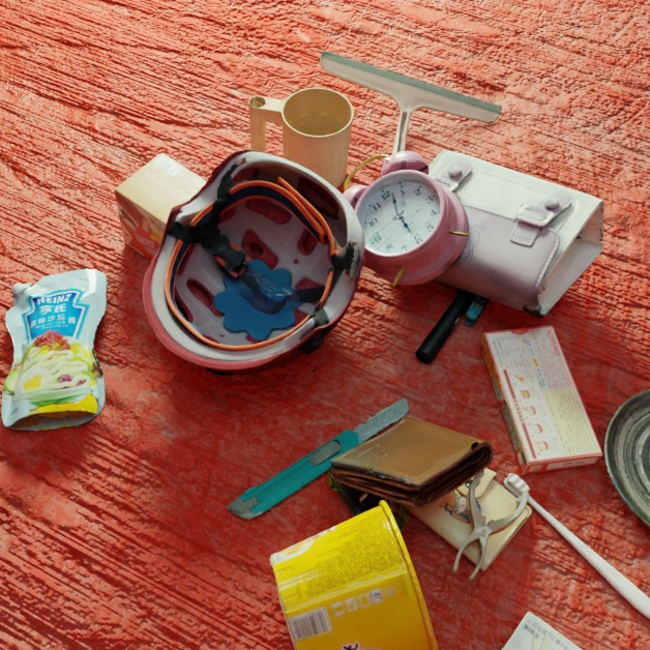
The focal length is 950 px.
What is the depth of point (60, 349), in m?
0.99
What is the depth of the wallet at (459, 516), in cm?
90.3
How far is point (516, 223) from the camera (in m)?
0.99
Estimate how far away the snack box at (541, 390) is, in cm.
96.7
